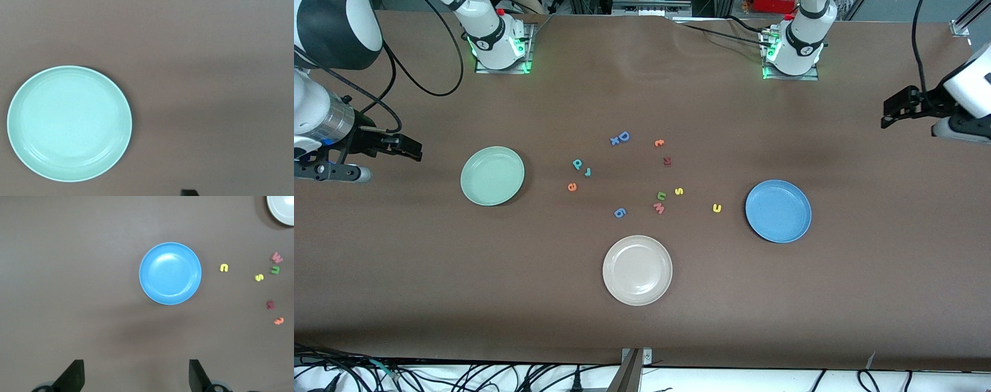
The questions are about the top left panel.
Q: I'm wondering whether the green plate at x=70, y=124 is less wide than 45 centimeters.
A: yes
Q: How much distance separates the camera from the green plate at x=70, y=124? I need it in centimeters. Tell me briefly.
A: From the lens, the green plate at x=70, y=124 is about 52 centimeters away.
